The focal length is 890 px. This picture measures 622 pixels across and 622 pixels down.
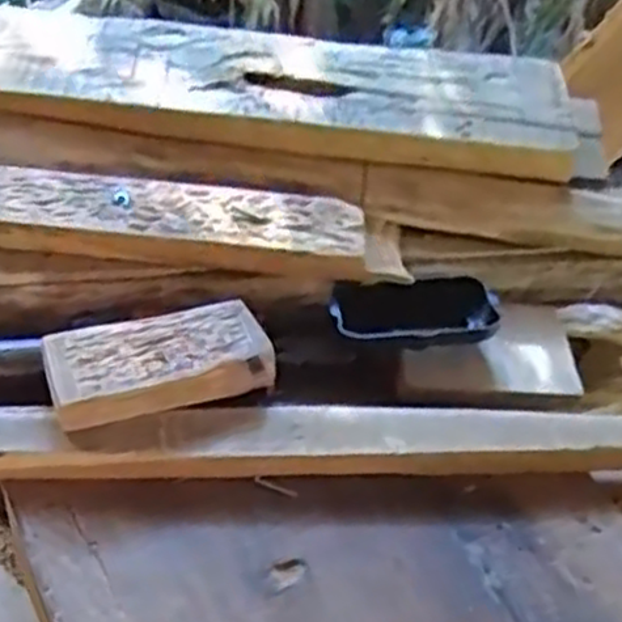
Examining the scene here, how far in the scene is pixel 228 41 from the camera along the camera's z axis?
715mm

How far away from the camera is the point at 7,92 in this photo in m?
0.65

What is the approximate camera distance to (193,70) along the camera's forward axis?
0.69 m

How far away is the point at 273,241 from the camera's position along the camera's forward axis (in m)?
0.61

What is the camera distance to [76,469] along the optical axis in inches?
20.52

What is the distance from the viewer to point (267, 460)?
54.1cm

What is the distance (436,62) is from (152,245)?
0.877 feet

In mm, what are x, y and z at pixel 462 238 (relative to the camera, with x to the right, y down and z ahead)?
(106, -48, 668)

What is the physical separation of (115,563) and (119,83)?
1.171ft

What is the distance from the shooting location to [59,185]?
62.0cm

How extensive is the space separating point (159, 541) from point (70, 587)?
0.06m

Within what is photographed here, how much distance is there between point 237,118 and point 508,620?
388 mm

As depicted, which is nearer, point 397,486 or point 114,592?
point 114,592

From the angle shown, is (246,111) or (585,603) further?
(246,111)

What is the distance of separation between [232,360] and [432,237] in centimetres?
19.6

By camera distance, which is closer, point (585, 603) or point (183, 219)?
point (585, 603)

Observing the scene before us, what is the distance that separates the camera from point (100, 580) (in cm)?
48.5

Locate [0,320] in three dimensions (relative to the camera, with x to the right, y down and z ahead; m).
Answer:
(-0.211, 0.006, 0.588)

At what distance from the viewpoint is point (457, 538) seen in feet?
1.77

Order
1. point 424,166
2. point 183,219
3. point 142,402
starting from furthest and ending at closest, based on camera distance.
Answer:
1. point 424,166
2. point 183,219
3. point 142,402

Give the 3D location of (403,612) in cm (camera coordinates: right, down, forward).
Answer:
(5.3, 17.3, 49.9)

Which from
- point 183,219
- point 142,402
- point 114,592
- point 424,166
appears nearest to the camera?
point 114,592

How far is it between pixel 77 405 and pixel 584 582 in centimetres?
31.8
